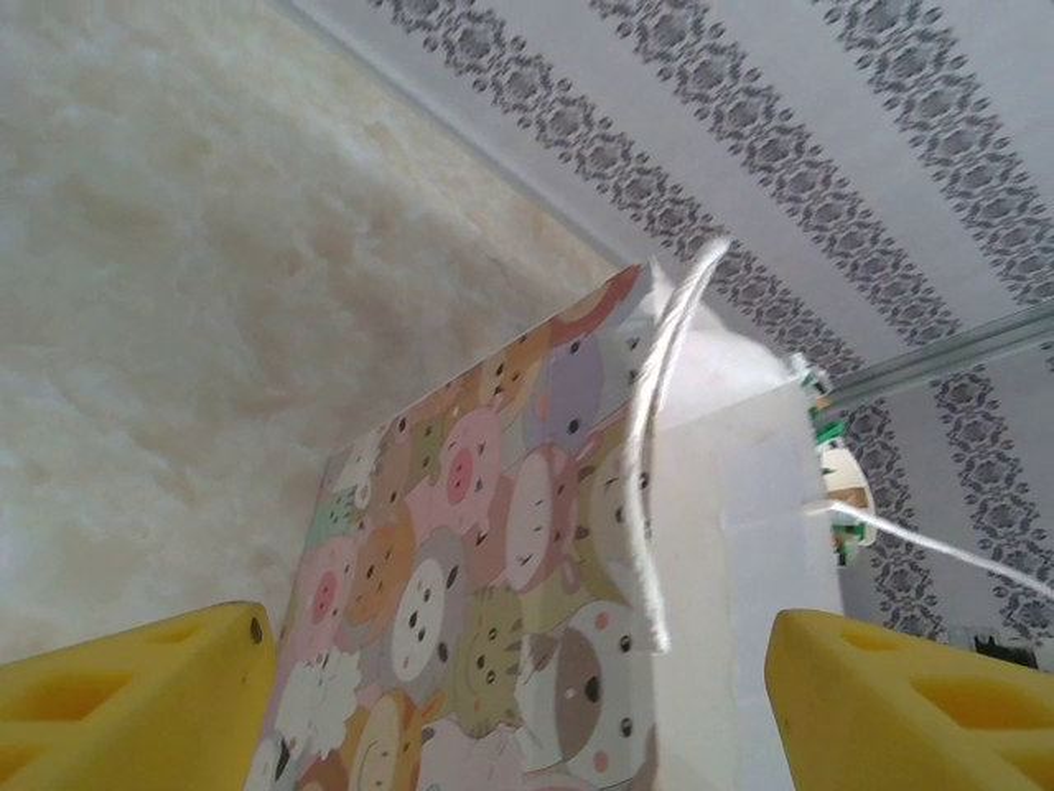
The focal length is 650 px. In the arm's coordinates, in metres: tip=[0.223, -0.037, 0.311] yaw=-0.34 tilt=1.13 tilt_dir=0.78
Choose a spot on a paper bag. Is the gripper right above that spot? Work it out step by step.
Paper bag: at (480, 562)
Spot straight below the gripper: (63, 707)
Gap right in the image ≈ 0.093 m
Gap up in the image ≈ 0.050 m
Image right, in the arm's axes = (cos(yaw), sin(yaw)) = (cos(-0.34), sin(-0.34)) = (0.943, -0.333)
Image up, in the arm's axes = (-sin(yaw), cos(yaw)) = (0.333, 0.943)
Move = gap right × image right + gap up × image up = 0.093 × (0.943, -0.333) + 0.050 × (0.333, 0.943) = (0.104, 0.016) m
Goal = tip + move = (0.223, -0.037) + (0.104, 0.016) = (0.327, -0.021) m
Distance to move = √(0.104² + 0.016²) = 0.105 m
Lined up (within 0.02 m)? 0.105 ≥ 0.02, so no
